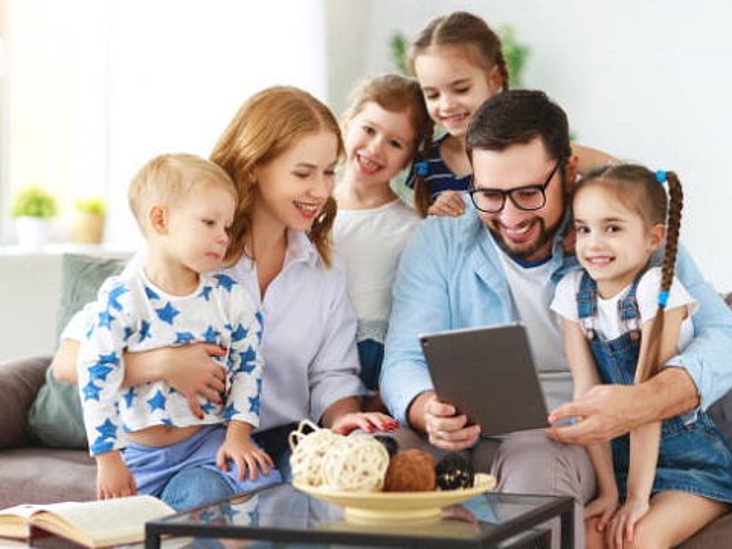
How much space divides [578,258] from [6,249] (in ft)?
9.56

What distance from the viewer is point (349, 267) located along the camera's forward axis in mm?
2792

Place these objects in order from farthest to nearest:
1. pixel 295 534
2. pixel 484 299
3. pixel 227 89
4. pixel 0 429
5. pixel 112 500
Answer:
pixel 227 89 → pixel 0 429 → pixel 484 299 → pixel 112 500 → pixel 295 534

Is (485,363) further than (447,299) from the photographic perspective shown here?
No

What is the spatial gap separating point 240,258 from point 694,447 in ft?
3.12

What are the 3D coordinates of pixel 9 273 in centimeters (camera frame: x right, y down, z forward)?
(-116, 0, 422)

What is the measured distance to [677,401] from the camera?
2216 millimetres

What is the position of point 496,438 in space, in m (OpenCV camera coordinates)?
(0.24, 0.30, 2.38)

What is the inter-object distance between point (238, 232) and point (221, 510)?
2.75 ft

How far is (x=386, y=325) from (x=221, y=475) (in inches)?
22.7

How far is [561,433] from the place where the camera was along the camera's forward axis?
218 cm

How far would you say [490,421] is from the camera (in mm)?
2080

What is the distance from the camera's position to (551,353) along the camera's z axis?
2.47 metres

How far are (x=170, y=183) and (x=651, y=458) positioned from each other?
3.22ft

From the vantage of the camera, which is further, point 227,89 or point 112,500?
point 227,89

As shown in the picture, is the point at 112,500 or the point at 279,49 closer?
the point at 112,500

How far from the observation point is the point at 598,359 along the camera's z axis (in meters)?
2.35

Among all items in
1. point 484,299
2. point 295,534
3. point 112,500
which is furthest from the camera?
point 484,299

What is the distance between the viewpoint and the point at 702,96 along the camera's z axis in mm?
5894

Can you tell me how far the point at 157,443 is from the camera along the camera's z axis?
7.79 feet

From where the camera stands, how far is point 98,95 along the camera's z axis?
5.19m

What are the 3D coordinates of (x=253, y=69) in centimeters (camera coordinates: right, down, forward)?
(-45, -83, 519)

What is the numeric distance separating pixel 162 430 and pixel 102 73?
308 centimetres
